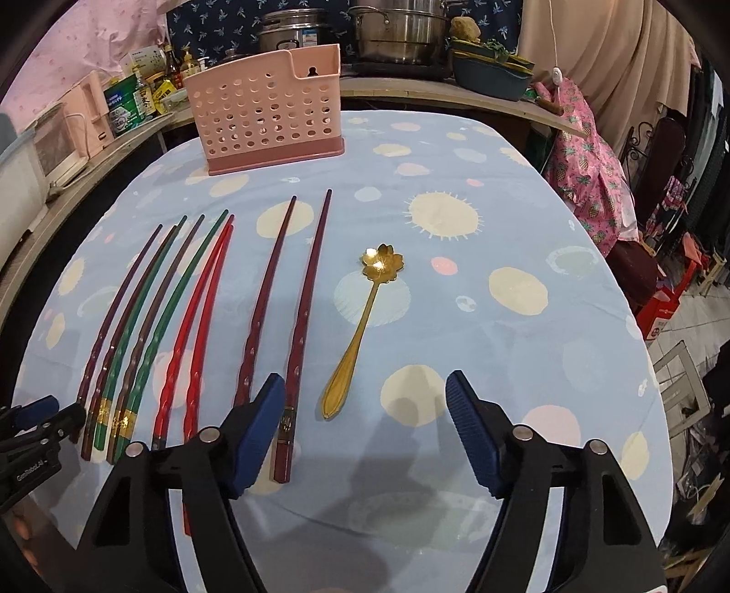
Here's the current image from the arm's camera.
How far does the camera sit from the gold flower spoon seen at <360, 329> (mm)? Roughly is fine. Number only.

167

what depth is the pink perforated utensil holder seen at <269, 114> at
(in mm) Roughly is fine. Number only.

254

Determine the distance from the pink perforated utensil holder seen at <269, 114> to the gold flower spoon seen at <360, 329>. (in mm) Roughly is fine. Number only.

270

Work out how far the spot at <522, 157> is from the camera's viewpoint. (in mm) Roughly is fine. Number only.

333

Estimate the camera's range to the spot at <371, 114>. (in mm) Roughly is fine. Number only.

424

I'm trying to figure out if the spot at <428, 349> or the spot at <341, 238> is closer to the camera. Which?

spot at <428, 349>

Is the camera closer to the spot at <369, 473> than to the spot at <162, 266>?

Yes

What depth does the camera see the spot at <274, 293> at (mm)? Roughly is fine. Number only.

184

